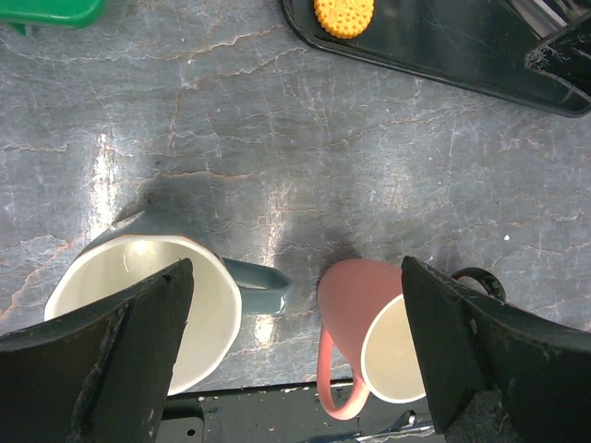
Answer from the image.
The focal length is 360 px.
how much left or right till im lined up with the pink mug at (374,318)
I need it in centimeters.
4.7 centimeters to the right
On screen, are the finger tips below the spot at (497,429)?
no
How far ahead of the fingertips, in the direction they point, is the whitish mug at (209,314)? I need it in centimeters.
about 0.8 centimeters
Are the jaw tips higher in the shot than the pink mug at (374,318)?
yes
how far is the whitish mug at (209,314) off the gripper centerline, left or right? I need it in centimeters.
4.8 centimeters to the left
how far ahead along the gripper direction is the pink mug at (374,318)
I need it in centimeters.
about 1.6 centimeters
